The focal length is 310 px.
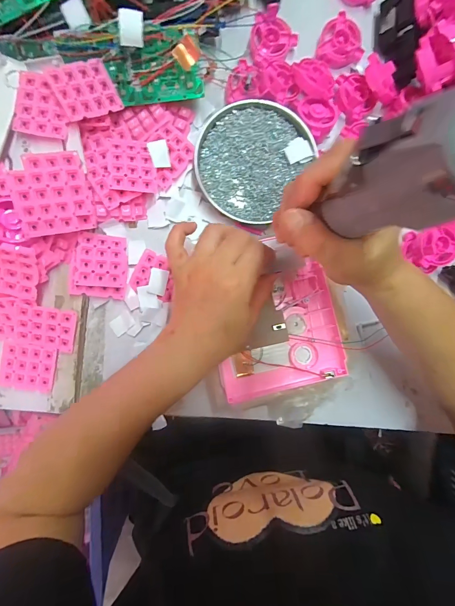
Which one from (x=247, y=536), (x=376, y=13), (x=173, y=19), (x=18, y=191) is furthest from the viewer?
(x=376, y=13)

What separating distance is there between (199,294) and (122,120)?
23.7cm

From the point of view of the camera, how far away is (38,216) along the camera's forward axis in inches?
11.62

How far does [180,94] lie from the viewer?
0.334 m

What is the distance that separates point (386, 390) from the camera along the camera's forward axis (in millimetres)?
379

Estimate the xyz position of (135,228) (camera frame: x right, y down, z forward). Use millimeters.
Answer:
(-109, -89, 365)

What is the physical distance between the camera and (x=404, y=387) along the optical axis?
38.0 cm

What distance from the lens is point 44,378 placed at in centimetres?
33.9

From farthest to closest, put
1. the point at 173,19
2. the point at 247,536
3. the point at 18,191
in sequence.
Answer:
the point at 173,19
the point at 18,191
the point at 247,536

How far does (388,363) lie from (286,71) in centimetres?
36.4

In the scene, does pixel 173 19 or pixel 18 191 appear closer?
pixel 18 191

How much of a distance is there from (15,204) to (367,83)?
0.398 metres

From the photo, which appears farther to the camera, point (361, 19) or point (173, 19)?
point (361, 19)

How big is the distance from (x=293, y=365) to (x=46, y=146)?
345 mm

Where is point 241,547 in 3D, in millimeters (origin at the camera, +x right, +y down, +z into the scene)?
(10, 176, 221)

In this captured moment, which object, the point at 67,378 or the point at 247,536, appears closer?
the point at 247,536

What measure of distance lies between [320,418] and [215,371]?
0.495 ft

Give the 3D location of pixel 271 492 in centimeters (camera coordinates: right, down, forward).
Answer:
(3.7, 16.0, 25.9)

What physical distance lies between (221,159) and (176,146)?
0.052 m

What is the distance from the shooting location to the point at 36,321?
326 millimetres

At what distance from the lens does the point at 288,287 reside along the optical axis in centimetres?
33.9

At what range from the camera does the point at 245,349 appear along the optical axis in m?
0.331

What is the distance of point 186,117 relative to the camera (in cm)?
35.5
